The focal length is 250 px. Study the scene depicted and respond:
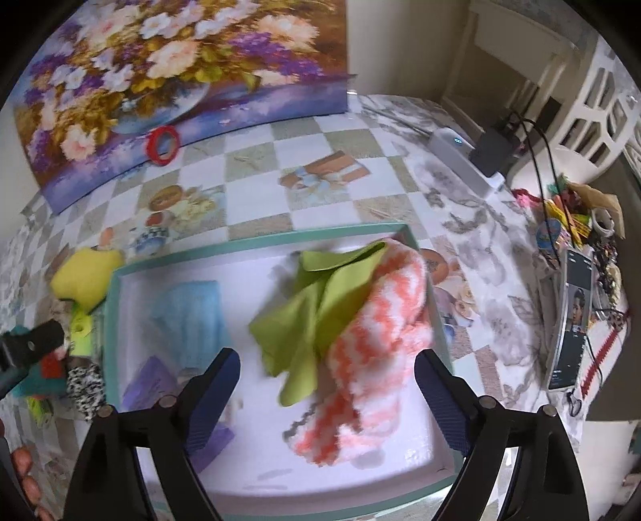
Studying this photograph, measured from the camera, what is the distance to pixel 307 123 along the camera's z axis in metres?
0.300

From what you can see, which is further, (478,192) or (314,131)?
(314,131)

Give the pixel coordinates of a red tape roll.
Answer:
(162, 144)

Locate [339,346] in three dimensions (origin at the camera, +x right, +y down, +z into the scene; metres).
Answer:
(0.010, 0.041, 0.154)

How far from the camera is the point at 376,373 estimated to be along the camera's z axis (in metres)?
0.132

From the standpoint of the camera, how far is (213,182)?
255mm

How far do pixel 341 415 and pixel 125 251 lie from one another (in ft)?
0.947

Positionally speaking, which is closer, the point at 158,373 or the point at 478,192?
the point at 158,373

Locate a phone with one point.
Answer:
(571, 317)

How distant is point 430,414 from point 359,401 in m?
0.097

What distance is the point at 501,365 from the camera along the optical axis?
0.190 metres

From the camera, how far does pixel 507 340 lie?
200 mm

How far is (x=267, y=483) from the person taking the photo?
14.8 centimetres

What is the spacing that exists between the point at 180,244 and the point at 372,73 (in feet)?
1.399

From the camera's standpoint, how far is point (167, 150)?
27.8 centimetres

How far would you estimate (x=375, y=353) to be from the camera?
0.463ft

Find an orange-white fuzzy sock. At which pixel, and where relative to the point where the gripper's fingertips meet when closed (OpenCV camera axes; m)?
(373, 349), offset (0.028, 0.004, 0.013)

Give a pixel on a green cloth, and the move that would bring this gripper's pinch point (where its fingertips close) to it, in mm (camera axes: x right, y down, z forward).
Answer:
(317, 305), offset (-6, -21, 38)

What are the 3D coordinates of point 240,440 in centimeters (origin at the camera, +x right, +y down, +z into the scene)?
(-6.8, 12.8, 16.2)

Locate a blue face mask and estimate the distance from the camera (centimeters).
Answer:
(188, 317), 17.5 centimeters

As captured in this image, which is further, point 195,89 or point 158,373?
point 195,89

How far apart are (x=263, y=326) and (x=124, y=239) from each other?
222 millimetres

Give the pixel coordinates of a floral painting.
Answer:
(160, 80)
